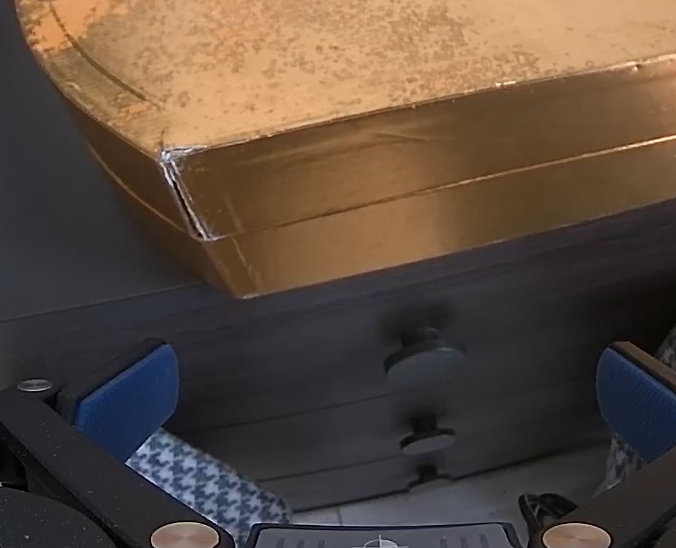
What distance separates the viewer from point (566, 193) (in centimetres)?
23.3

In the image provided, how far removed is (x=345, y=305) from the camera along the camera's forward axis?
31.4cm

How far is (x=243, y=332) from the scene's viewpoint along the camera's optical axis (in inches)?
12.46

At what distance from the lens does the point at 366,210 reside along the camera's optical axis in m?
0.222

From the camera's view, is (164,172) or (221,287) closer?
(164,172)

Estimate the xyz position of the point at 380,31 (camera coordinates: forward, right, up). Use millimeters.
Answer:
(195, 13, 75)

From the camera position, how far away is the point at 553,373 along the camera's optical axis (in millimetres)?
450

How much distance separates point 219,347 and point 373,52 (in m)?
0.185

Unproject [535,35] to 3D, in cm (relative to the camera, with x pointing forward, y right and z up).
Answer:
(18.8, 6.0, 7.3)

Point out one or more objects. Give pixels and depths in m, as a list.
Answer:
- counter [16,204]: 0.304 m
- drawer knobs [427,353]: 0.343 m

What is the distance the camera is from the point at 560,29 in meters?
0.188

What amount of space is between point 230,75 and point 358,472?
0.446 meters

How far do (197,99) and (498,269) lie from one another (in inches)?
6.98

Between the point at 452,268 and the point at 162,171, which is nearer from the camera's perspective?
the point at 162,171

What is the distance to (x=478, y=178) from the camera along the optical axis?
217mm

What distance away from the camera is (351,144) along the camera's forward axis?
0.192 metres

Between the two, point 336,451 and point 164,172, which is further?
point 336,451

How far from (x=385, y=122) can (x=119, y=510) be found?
14.3 centimetres
